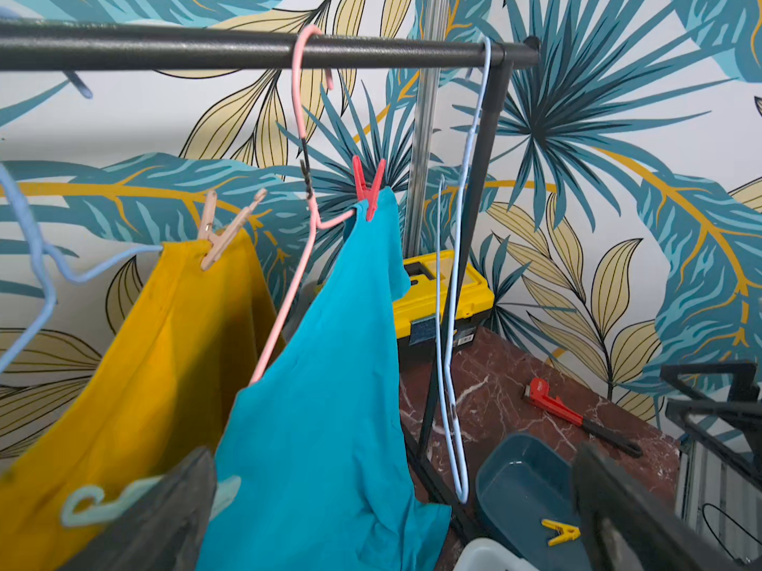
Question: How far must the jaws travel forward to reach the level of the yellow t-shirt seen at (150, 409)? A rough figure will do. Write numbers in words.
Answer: eighty-four millimetres

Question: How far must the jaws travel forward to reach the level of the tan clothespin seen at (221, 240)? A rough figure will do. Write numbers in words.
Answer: one hundred ninety-eight millimetres

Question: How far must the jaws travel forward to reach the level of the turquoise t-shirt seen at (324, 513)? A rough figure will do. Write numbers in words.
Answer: one hundred forty-nine millimetres

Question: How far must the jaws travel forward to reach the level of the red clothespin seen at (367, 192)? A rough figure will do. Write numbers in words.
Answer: two hundred fifty-five millimetres

